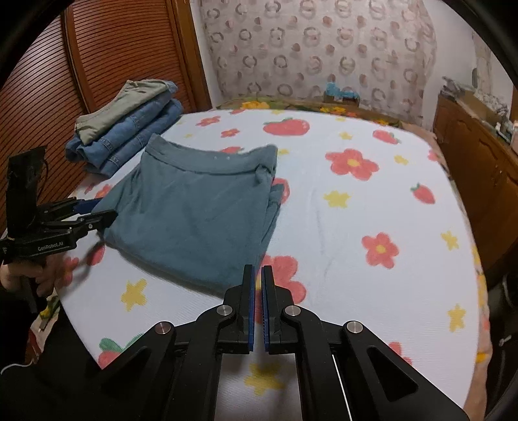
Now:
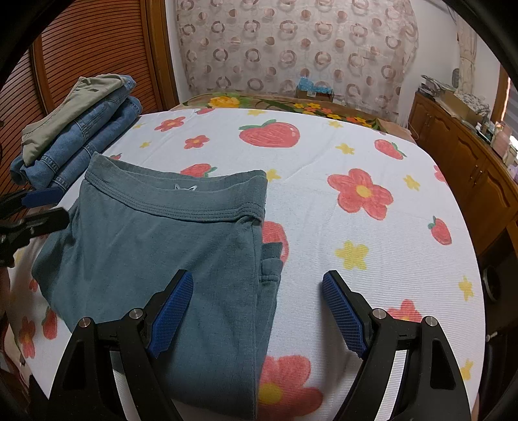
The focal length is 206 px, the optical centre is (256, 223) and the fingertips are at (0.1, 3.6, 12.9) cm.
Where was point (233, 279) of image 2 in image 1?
[249, 201]
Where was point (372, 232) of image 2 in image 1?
[356, 187]
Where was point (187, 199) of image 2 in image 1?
[222, 163]
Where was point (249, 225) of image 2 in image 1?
[263, 172]
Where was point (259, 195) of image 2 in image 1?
[271, 154]
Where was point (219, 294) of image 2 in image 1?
[239, 213]
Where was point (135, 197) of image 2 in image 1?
[185, 162]
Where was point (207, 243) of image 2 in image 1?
[235, 184]
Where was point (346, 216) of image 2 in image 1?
[335, 176]
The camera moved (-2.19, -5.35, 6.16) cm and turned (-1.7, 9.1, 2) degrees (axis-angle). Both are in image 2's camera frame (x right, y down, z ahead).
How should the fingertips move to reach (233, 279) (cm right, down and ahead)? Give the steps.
In image 1: (249, 201)
Lens distortion: small
With the camera's turn undone = (249, 201) rotated by (1.7, -9.1, -2) degrees = (215, 195)
Shift in y = 195 − 279 = -84 px
Pixels from centre = 195 − 223 = -28 px
Depth = (focal length × move down − pixels from centre × move ahead) / shift = (206 × (-5.35) − (-28) × 6.16) / (-84) = (-1102.1 − (-172.48)) / (-84) = -929.62 / (-84) = 11.1 cm
Right of the camera = (x − centre x) × depth / focal length = (233 − 256) × 11.1 / 206 = -1.2 cm
Down from the camera = (y − centre y) × depth / focal length = (279 − 223) × 11.1 / 206 = 3.0 cm
Offset = (right, down, depth) − fingertips = (-1.2, 3.0, 11.1) − (0.1, 3.6, 12.9) = (-1.3, -0.6, -1.8) cm
Between the fingers? maybe
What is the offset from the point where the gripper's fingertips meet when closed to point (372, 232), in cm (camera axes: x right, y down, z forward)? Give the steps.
In image 1: (356, 187)
Lens distortion: significant, but it mostly cancels in the depth
With the camera's turn undone = (356, 187) rotated by (1.7, -9.1, -2) degrees = (317, 180)
Shift in x = 317 − 372 = -55 px
Pixels from centre = 317 − 256 = 61 px
Depth = (focal length × move right − pixels from centre × move ahead) / shift = (206 × (-2.19) − 61 × 6.16) / (-55) = (-451.14 − 375.76) / (-55) = -826.9 / (-55) = 15.0 cm
Right of the camera ≈ 9.6 cm
Down from the camera ≈ 0.7 cm
Offset = (right, down, depth) − fingertips = (9.6, 0.7, 15.0) − (0.1, 3.6, 12.9) = (9.5, -2.9, 2.1) cm
Between the fingers? no
